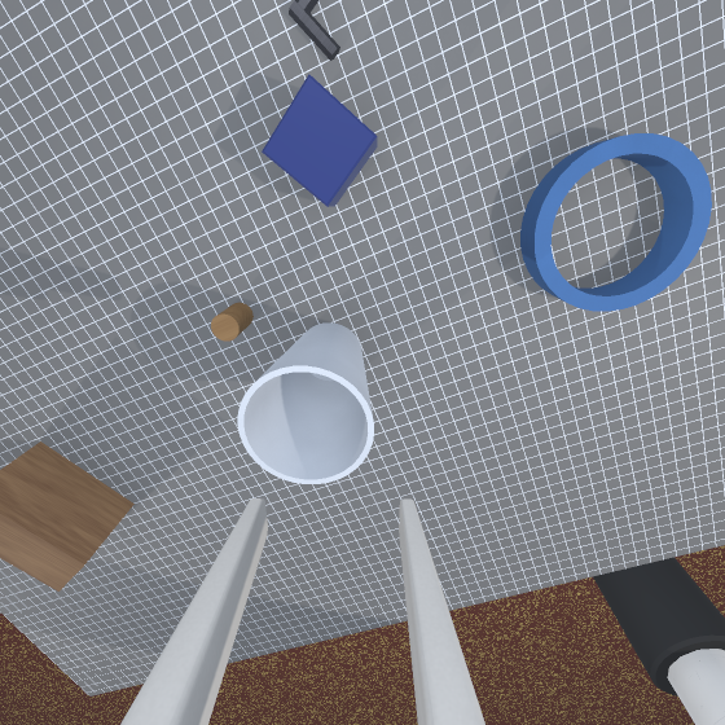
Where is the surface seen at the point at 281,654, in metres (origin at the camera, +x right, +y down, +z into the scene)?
(-0.382, 1.378, 1.854)

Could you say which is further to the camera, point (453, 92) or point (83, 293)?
point (83, 293)

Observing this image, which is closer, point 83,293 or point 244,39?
point 244,39

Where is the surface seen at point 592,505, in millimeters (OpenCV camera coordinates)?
(189, 118, 323)

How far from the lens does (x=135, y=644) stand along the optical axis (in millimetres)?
413

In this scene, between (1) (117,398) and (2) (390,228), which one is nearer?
(2) (390,228)

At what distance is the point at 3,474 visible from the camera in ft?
0.936

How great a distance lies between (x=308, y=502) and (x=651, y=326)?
28.9 centimetres

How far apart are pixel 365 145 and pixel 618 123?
0.487 feet

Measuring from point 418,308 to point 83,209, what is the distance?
0.740 ft

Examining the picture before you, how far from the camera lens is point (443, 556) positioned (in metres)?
0.350

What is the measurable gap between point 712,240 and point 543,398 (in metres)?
0.140

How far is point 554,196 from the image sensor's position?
216 millimetres

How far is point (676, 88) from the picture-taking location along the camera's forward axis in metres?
0.215

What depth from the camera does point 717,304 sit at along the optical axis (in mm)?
258

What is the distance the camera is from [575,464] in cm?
30.9

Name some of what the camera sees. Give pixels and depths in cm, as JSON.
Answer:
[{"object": "cylinder", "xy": [232, 321], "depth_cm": 24.3}, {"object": "cup", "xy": [311, 409], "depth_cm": 25.1}, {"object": "cube", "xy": [320, 143], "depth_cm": 19.5}, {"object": "block", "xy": [53, 515], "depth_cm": 29.0}]

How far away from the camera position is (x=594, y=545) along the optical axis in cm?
33.9
